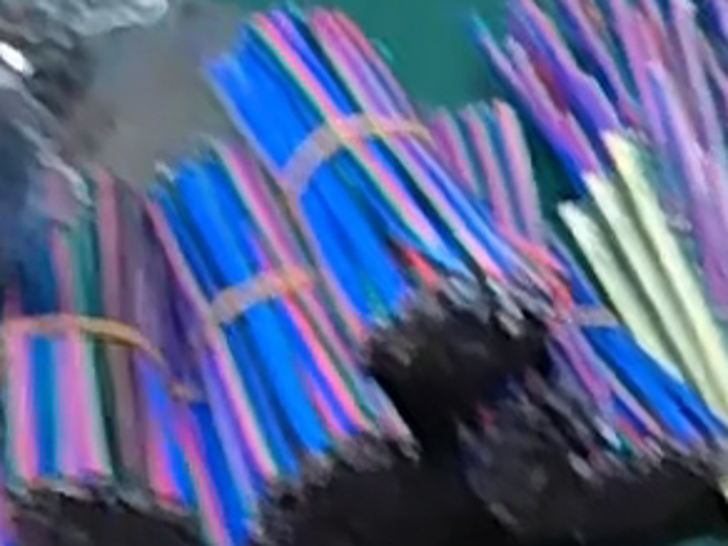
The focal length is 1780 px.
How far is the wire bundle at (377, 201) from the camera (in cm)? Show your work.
Opposite edges: (283, 5), (524, 340)
True size ≈ 9.2 cm
Size in the image = √((524 - 283)² + (340 - 5)²) = 413 px
Depth = focal length × true size / size in the image = 1780 × 9.2 / 413 = 39.7 cm
